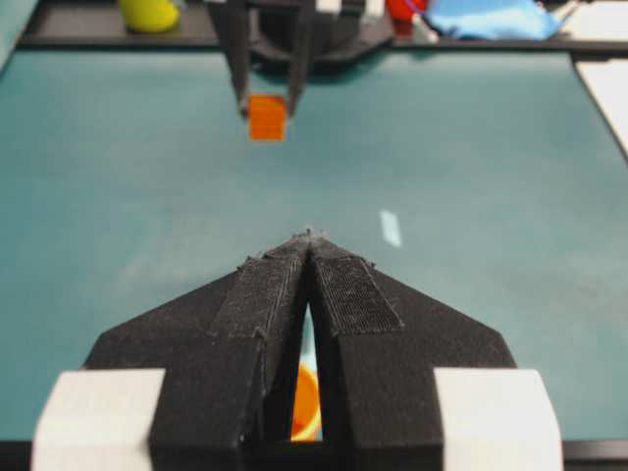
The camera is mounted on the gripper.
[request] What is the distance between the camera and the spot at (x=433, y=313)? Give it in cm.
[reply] 7.4 cm from the camera.
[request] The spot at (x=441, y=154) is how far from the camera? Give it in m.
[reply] 0.638 m or so.
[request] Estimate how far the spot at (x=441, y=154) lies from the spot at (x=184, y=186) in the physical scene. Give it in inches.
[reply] Looks like 10.2 in.
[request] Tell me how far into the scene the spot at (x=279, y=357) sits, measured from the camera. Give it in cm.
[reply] Estimated at 8.2 cm.
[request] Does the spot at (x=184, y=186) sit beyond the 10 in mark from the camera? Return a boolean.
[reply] True
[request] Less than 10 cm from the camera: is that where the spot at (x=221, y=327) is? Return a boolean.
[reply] True
